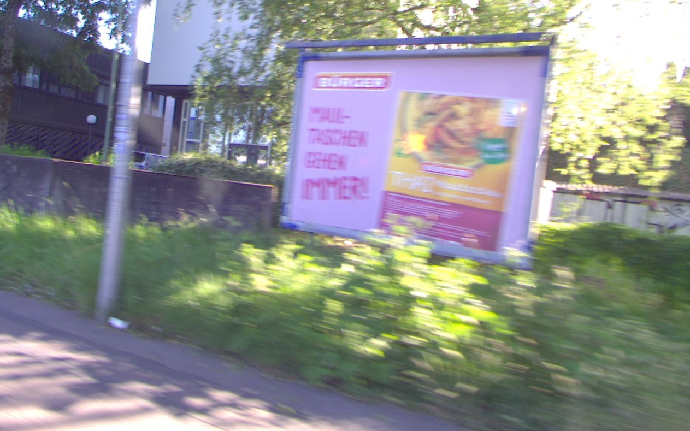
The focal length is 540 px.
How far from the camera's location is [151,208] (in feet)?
28.5

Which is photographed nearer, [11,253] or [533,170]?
[11,253]

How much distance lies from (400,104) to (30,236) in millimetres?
5468

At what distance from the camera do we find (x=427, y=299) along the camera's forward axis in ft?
15.2

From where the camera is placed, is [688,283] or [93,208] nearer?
[688,283]

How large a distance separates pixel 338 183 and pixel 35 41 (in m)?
20.6

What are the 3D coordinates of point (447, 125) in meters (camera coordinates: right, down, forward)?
(1.43, -1.24, 7.85)

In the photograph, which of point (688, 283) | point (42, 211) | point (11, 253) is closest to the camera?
point (11, 253)

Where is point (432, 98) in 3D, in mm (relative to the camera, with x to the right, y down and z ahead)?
(1241, -1636, 7962)

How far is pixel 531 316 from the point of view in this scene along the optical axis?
5.50 meters

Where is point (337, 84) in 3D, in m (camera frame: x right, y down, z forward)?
(-0.13, -2.01, 8.56)

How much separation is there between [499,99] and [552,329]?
11.8 ft

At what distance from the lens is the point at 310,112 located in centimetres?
880

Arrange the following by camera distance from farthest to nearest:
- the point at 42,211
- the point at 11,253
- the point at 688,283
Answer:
the point at 42,211 → the point at 688,283 → the point at 11,253

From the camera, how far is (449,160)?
7861 millimetres

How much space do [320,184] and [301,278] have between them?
3.84 metres

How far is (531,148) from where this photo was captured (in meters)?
7.46

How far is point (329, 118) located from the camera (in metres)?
8.63

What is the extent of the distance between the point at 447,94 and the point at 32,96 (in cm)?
2689

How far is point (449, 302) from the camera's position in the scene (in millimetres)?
4467

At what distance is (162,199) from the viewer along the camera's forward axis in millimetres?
8734

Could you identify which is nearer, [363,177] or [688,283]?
[688,283]

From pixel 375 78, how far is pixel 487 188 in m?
2.29
